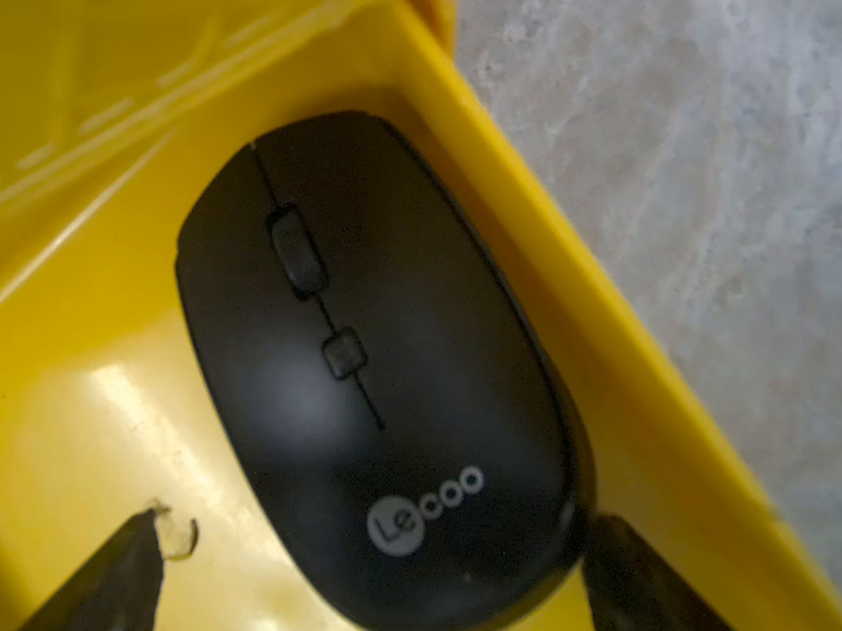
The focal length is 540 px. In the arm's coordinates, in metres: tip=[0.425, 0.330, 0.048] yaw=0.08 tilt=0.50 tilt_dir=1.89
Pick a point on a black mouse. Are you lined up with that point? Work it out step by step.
Black mouse: pixel (394, 404)
Going straight down, the gripper lands at: (395, 546)
Error right in the image ≈ 0.000 m
Error up in the image ≈ 0.024 m
Image right, in the arm's axes = (cos(yaw), sin(yaw)) = (cos(0.08), sin(0.08)) = (0.997, 0.080)
Image up, in the arm's axes = (-sin(yaw), cos(yaw)) = (-0.080, 0.997)
Move = error right × image right + error up × image up = 0.000 × (0.997, 0.080) + 0.024 × (-0.080, 0.997) = (-0.002, 0.024) m
Goal = tip + move = (0.425, 0.330) + (-0.002, 0.024) = (0.423, 0.354) m
Length of the move = √((-0.002)² + 0.024²) = 0.024 m
Lined up (within 0.02 m)? 0.024 ≥ 0.02, so no
